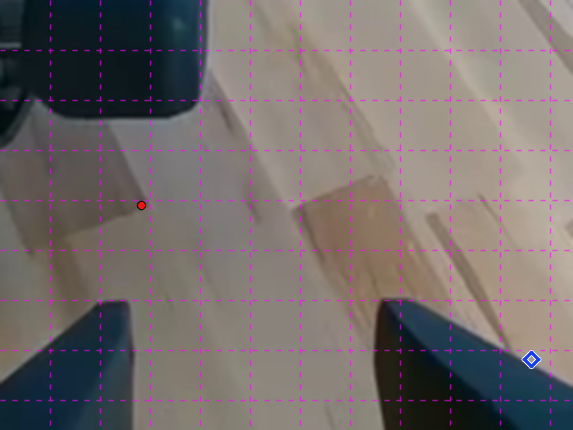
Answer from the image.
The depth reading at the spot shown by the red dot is 285mm.
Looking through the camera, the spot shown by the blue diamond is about 293mm away.
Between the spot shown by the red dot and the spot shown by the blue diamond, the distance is 137mm.
